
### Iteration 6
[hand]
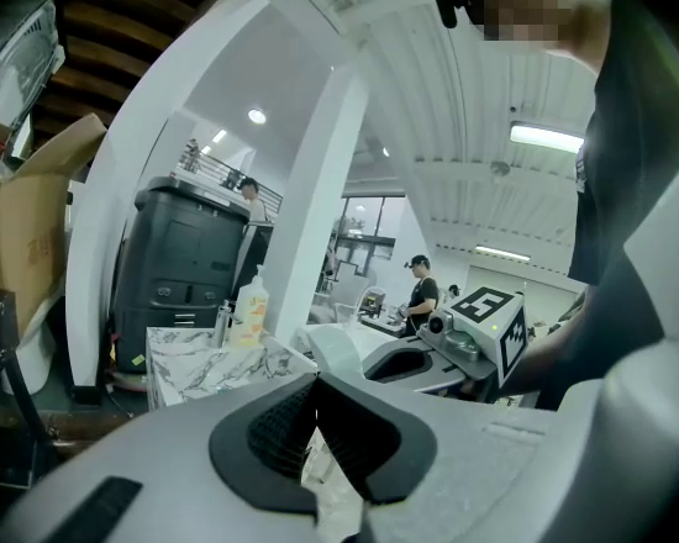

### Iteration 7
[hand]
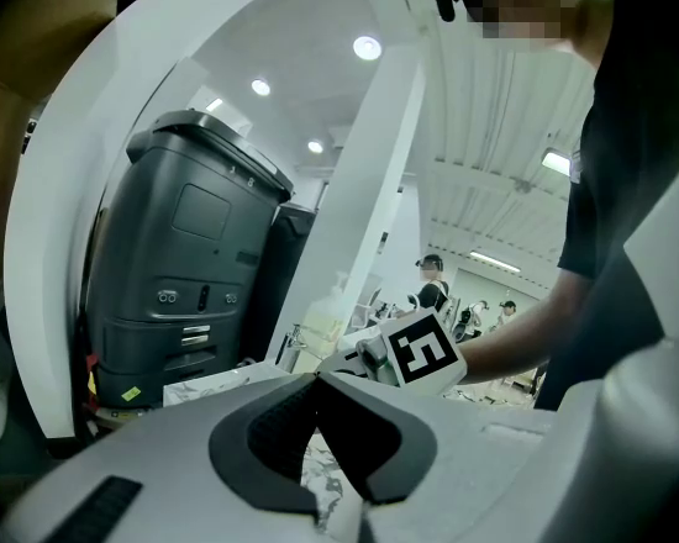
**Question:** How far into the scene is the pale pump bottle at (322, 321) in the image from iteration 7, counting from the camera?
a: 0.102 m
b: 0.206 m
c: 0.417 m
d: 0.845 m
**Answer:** c

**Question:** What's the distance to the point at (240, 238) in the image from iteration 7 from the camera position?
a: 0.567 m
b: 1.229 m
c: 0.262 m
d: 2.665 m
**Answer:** a

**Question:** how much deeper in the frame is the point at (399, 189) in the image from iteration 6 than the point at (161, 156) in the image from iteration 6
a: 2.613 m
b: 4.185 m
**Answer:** b

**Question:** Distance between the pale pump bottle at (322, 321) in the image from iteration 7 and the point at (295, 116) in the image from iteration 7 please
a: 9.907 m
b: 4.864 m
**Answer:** b

